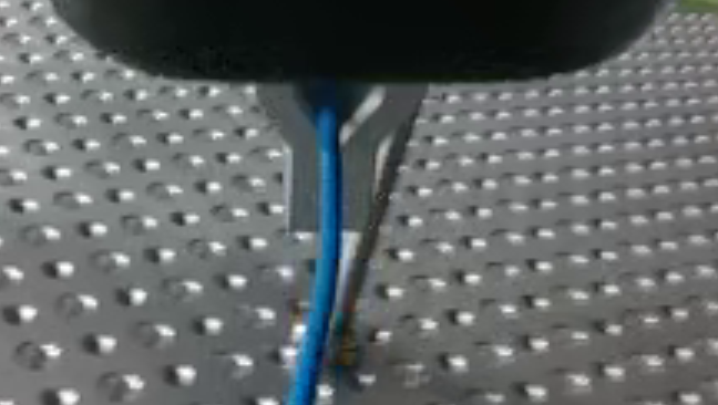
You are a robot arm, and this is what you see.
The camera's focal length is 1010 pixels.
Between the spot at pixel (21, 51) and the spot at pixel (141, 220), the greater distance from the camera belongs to the spot at pixel (21, 51).
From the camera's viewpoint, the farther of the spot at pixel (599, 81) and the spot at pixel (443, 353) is the spot at pixel (599, 81).
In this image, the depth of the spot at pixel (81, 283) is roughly 247 millimeters.
